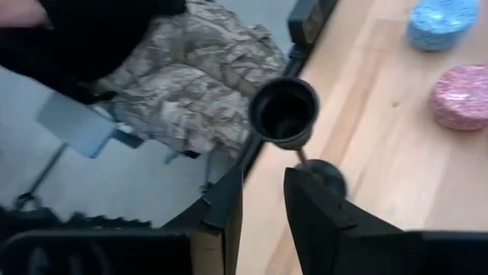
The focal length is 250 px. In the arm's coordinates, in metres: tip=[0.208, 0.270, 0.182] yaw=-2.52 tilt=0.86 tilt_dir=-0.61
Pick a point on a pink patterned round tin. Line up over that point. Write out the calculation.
Pink patterned round tin: at (458, 100)
Spot straight below the gripper: (315, 222)
Error right in the image ~ 0.151 m
Error up in the image ~ 0.103 m
Image right, in the arm's axes = (cos(yaw), sin(yaw)) = (cos(-2.52), sin(-2.52)) = (-0.813, -0.582)
Image up, in the arm's axes = (-sin(yaw), cos(yaw)) = (0.582, -0.813)
Move = error right * image right + error up * image up = 0.151 * (-0.813, -0.582) + 0.103 * (0.582, -0.813) = (-0.063, -0.172) m
Target = tip + move = (0.208, 0.270) + (-0.063, -0.172) = (0.145, 0.098) m
Length of the move = sqrt((-0.063)**2 + (-0.172)**2) = 0.183 m
Lined up before moving (within 0.02 m)? 0.183 >= 0.02, so no
